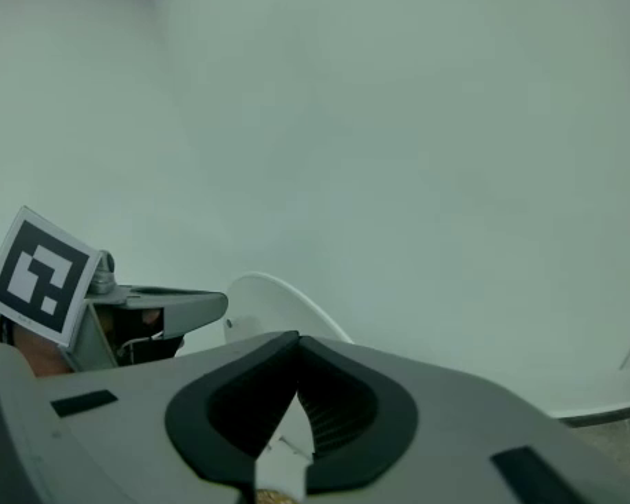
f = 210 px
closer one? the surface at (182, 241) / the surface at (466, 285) surface at (466, 285)
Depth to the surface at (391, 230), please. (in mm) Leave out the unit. 400
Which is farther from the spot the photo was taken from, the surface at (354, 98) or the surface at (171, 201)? surface at (171, 201)
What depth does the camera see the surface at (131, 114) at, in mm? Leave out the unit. 467
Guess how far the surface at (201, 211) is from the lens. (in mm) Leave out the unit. 687
